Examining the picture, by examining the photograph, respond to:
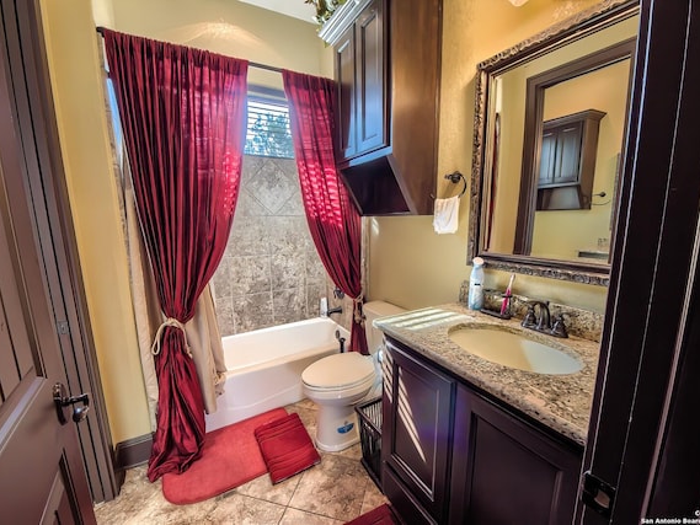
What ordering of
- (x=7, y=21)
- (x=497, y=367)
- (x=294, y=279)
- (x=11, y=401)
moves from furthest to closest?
(x=294, y=279)
(x=7, y=21)
(x=497, y=367)
(x=11, y=401)

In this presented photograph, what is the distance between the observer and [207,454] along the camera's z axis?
1837 millimetres

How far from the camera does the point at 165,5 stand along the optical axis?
1907 mm

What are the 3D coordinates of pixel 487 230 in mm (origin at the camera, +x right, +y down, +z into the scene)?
(677, -158, 1471)

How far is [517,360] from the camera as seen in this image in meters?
1.23

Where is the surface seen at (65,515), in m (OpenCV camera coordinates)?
(-0.68, 0.60, 0.72)

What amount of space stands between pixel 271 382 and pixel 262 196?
1513mm

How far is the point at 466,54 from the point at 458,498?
1.89 meters

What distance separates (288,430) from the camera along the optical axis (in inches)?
78.7

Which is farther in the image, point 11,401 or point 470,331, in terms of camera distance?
point 470,331

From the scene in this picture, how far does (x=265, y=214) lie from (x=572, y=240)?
2.19m

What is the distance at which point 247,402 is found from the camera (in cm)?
214

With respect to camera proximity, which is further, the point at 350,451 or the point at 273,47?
the point at 273,47

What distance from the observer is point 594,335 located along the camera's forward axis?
1098 mm

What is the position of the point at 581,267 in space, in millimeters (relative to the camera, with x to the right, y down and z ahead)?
(868, 18, 1119)

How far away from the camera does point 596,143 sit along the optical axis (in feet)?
3.52

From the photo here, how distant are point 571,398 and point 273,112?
102 inches

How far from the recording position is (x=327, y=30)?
1.81 meters

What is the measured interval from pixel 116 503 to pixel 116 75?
214 cm

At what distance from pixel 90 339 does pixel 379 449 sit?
1539 millimetres

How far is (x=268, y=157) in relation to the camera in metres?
2.56

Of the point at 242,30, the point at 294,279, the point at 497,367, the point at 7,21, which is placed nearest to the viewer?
the point at 497,367

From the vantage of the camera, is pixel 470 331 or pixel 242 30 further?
pixel 242 30
